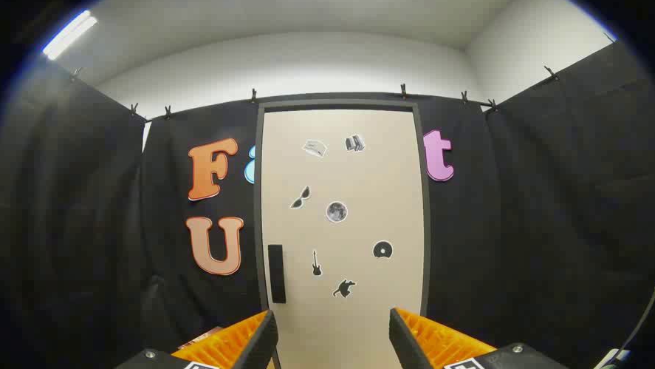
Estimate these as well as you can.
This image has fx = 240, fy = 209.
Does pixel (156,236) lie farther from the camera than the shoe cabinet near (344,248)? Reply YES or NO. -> YES
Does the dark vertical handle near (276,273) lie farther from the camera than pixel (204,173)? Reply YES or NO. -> NO
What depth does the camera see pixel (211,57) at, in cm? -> 159.0 centimeters
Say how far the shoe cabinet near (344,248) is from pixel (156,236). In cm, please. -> 101.5 centimeters
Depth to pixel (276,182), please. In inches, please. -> 20.0 inches
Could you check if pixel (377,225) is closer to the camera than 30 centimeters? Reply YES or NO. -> NO
